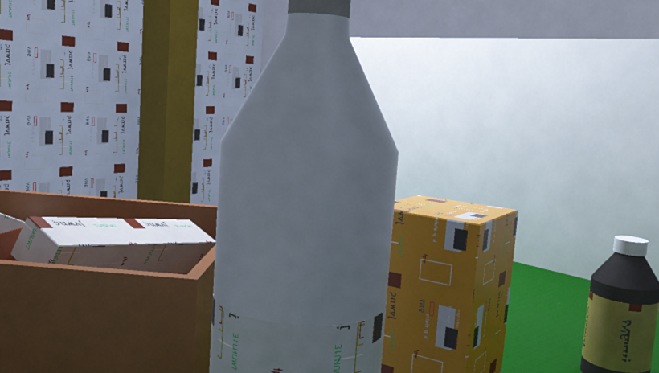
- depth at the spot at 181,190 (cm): 223.7
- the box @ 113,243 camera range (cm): 59.7
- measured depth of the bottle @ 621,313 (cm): 66.6
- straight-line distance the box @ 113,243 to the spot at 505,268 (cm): 32.7
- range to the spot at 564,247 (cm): 110.3
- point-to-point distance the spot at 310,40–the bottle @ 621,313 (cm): 47.7
